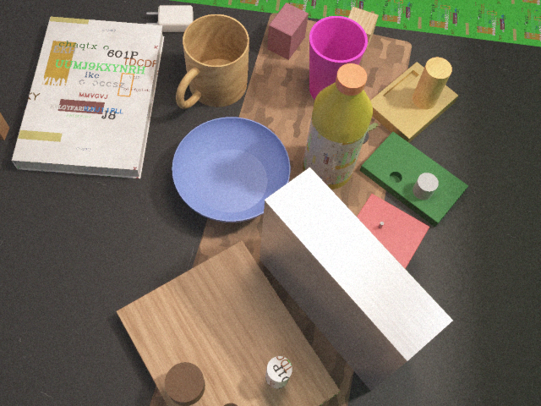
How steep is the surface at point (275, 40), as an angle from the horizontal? About 90 deg
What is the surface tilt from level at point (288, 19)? About 0 deg
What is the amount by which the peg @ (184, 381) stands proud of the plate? About 2.7 cm
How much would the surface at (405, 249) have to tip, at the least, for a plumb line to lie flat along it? About 90 deg
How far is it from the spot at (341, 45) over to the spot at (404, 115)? About 12.2 cm
